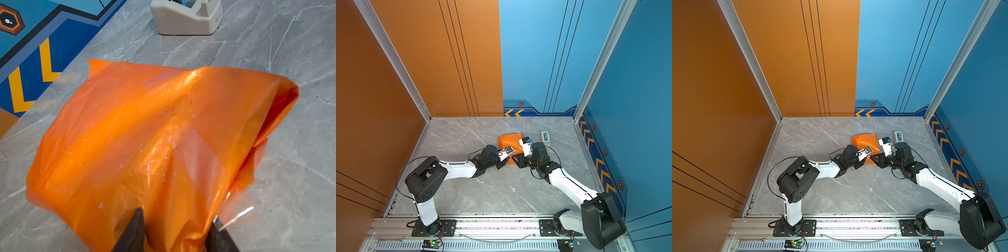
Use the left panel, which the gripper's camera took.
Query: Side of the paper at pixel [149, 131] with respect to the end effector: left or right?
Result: left
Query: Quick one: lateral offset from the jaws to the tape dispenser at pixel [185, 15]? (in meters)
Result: right 0.020m
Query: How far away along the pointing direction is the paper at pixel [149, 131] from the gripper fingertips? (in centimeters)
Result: 4.2cm
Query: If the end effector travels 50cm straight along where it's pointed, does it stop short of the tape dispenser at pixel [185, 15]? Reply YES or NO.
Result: NO
